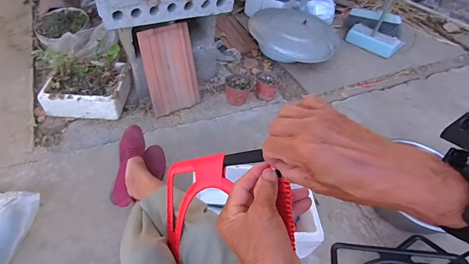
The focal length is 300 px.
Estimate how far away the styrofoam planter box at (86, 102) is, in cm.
123.5
